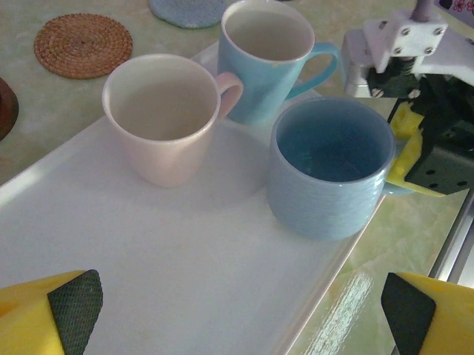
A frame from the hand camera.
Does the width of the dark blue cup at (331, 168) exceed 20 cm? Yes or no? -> No
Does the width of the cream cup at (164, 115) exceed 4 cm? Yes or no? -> Yes
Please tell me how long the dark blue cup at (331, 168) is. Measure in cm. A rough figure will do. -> Roughly 13 cm at its longest.
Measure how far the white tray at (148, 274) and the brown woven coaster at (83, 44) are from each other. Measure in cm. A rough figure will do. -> Straight line: 28 cm.
